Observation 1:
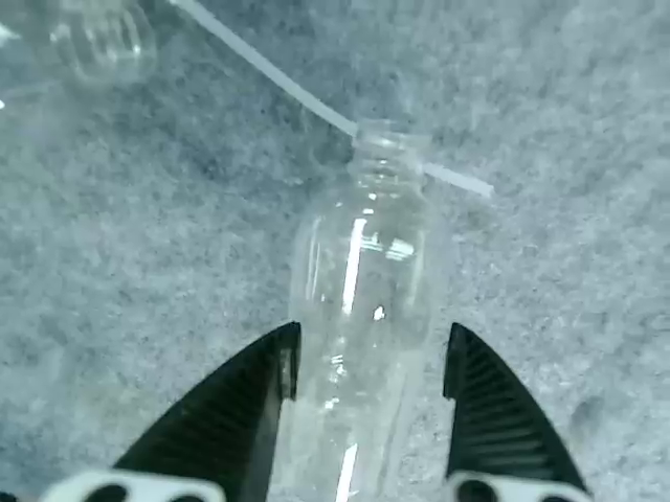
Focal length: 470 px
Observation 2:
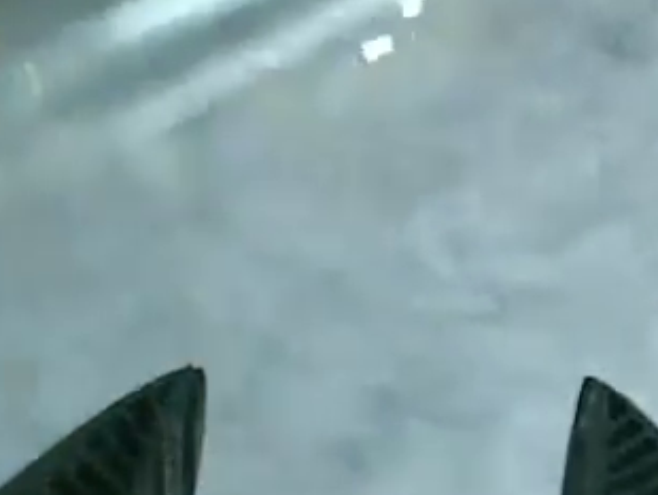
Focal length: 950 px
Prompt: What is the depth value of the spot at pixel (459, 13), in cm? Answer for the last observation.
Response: 16.8

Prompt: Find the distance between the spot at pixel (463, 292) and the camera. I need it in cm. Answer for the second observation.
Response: 19.2

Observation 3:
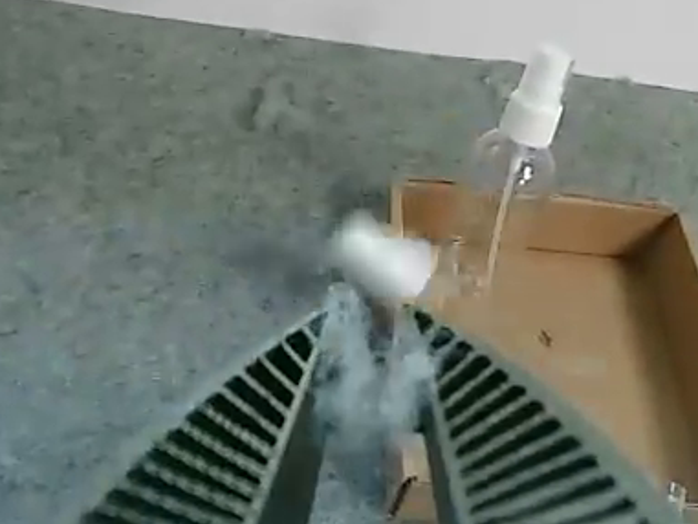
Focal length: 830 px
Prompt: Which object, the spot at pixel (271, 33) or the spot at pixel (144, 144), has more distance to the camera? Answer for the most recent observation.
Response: spot at pixel (271, 33)

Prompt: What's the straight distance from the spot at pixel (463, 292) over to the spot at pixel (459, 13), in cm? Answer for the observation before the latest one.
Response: 5.6

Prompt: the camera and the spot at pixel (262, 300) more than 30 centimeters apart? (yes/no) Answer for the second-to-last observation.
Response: No

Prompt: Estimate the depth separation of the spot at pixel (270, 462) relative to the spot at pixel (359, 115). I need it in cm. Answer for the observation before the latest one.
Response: 3.5

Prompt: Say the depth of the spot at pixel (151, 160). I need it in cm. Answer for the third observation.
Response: 44.4

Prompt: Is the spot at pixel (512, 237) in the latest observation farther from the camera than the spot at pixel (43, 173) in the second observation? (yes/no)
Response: Yes

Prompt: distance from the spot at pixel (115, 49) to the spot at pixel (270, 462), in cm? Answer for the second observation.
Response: 9.5

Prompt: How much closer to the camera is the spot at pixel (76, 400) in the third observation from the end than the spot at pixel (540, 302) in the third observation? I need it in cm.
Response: 24.1

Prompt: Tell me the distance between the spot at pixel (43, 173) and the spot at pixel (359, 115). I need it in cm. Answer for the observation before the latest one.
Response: 6.2

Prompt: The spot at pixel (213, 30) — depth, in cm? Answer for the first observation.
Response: 12.5

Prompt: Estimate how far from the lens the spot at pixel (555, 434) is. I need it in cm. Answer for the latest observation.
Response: 9.9

